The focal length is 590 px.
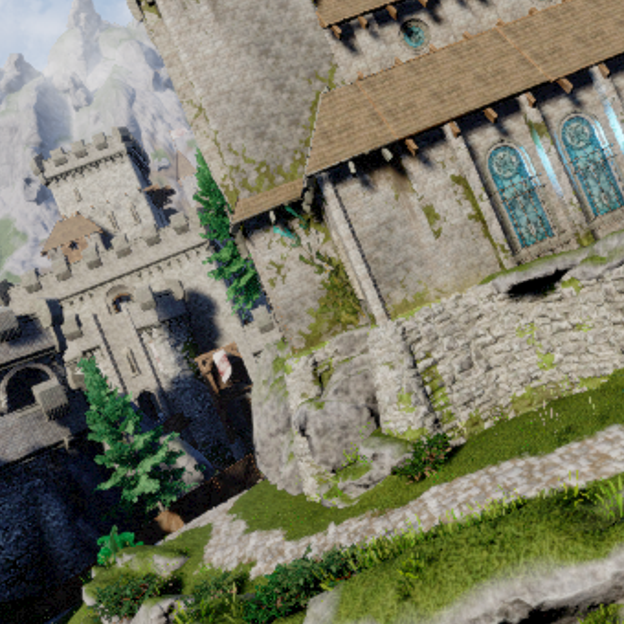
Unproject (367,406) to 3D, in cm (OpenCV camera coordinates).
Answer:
(201, 331, 2080)

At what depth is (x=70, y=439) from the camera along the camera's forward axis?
3572 centimetres

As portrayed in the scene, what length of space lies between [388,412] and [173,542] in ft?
38.7

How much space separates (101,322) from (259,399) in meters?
27.9

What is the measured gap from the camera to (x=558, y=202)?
20795 mm

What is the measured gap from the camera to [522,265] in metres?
19.6

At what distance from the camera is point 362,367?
71.9 ft

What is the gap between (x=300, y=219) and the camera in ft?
76.1

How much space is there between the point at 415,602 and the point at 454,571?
0.85 m

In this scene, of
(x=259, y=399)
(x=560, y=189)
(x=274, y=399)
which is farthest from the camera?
(x=259, y=399)

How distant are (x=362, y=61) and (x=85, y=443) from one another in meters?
28.2

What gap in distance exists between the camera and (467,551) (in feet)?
32.3

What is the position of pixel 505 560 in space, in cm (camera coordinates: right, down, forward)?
(306, 390, 925)

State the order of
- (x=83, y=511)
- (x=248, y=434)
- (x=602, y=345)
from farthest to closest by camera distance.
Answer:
(x=248, y=434) > (x=83, y=511) > (x=602, y=345)

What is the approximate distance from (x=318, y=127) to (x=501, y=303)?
29.6ft

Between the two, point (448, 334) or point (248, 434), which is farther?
point (248, 434)

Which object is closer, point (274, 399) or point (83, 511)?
point (274, 399)

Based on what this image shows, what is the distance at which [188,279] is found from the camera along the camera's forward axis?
5869 centimetres

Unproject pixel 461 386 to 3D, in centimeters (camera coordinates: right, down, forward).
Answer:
(501, 245, 1945)

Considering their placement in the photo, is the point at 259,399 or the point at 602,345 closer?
the point at 602,345

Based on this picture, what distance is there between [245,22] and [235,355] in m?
33.8

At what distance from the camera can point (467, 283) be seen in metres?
20.5

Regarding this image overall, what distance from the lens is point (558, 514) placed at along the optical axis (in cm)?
962
